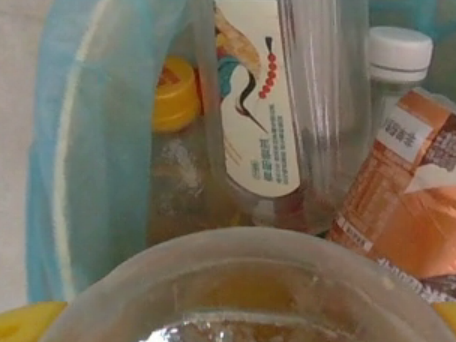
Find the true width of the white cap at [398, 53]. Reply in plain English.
2.9cm
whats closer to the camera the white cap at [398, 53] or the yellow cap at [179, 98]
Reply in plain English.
The closer one is the yellow cap.
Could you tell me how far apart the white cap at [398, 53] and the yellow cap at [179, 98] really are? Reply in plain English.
Looks like 10.7cm.
